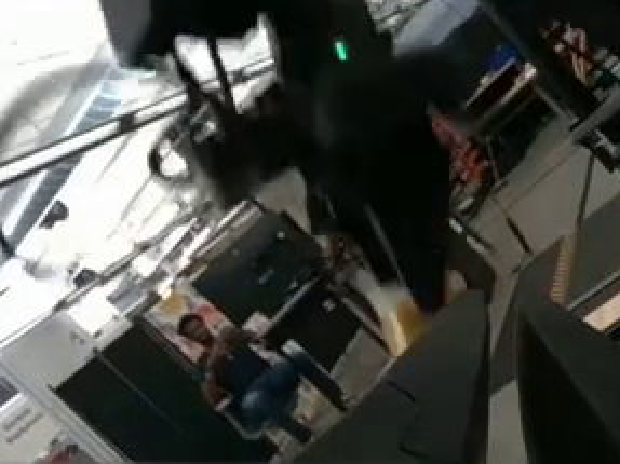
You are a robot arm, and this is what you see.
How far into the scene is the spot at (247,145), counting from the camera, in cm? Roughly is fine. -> 33
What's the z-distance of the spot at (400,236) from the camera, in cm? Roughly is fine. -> 32
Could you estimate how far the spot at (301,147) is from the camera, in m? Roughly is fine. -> 0.33
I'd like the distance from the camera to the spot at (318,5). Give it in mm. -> 328
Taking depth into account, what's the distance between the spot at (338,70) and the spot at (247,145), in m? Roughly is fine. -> 0.05
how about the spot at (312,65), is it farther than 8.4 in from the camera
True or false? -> True.
